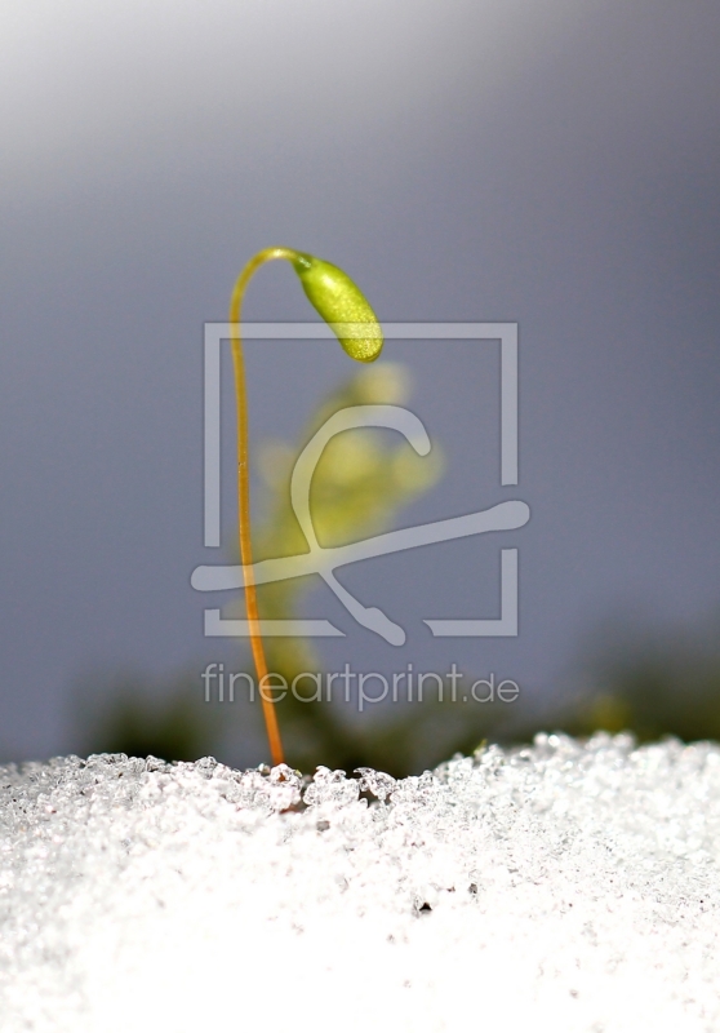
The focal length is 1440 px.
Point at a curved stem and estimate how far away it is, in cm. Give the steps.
Location: (245, 488)
Edge pixels: (245, 267), (276, 763)
Apparent size = √((276 − 245)² + (763 − 267)²) = 497 px
Physical size ≈ 1.3 cm
Distance = focal length × physical size / apparent size = 1440 × 1.3 / 497 = 3.8 cm
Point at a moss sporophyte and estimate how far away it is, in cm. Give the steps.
Location: (354, 341)
Edge pixels: (272, 759), (315, 260)
Apparent size = √((315 − 272)² + (759 − 260)²) = 501 px
Physical size ≈ 1.3 cm
Distance = focal length × physical size / apparent size = 1440 × 1.3 / 501 = 3.7 cm
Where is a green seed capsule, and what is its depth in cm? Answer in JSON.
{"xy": [341, 306], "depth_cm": 3.7}
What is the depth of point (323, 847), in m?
0.03
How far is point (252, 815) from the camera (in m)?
0.03
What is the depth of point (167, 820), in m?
0.03
